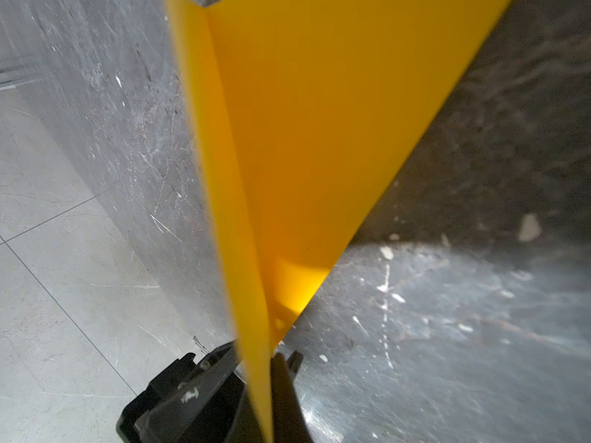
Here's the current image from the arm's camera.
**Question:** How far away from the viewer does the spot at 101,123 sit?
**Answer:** Close to 21.4 cm.

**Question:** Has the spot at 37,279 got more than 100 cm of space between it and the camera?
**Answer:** No.

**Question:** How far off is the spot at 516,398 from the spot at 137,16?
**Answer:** I get 20.4 cm.

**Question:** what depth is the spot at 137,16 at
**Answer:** Roughly 10.6 cm from the viewpoint.

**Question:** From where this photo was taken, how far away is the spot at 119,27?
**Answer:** The camera is 11.8 cm from the spot at 119,27.

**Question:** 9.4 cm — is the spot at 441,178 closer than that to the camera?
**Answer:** Yes.

